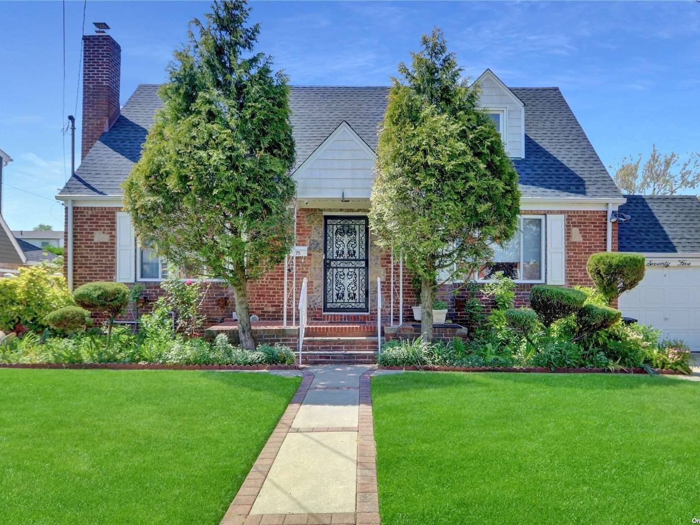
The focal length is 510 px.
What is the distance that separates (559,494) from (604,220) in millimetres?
9741

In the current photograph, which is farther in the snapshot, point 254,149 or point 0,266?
point 0,266

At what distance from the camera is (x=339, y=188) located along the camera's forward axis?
9.83 m

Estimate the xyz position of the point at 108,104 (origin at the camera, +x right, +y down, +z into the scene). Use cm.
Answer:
(-634, -416, 1333)

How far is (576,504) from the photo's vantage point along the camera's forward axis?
351 centimetres

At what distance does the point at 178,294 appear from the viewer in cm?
1001

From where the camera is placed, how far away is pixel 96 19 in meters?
13.1

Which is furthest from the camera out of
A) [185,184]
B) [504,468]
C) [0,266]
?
[0,266]

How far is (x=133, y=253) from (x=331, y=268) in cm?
451

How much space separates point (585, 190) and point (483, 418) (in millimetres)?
8498

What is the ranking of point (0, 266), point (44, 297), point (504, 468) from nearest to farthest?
point (504, 468) → point (44, 297) → point (0, 266)

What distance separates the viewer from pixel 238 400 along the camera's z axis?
6.02 metres

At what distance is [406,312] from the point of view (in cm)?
1163

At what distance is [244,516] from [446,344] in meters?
6.44

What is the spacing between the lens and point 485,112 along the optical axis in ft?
29.1

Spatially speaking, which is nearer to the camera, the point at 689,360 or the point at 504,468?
the point at 504,468

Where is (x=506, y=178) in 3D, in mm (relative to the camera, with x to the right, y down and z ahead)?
(2635, -1414, 8646)

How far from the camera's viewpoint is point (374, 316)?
11.4 meters

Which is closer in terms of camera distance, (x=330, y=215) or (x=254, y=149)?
(x=254, y=149)

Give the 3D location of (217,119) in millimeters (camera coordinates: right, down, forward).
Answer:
(-2190, -2367, 8403)

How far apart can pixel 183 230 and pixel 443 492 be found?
6.45 m

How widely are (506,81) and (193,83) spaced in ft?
31.6

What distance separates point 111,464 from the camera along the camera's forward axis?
13.3ft
